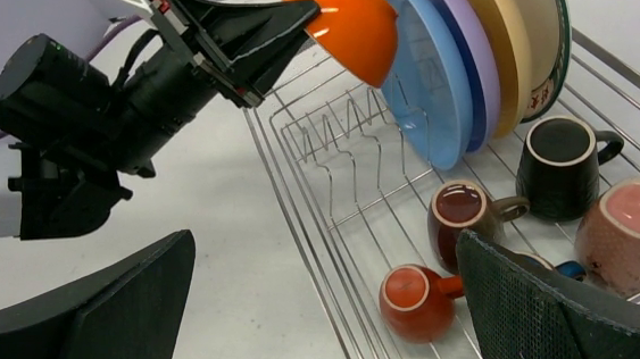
Query: If a gradient fades the image to black at its top edge, which of the orange mug at (416,298) or the black mug at (558,174) would be dimmed more?
Result: the black mug
Query: A curtain drawn across the picture starting from the left side would cover which first, the orange mug at (416,298) or the black mug at (558,174)?
Result: the orange mug
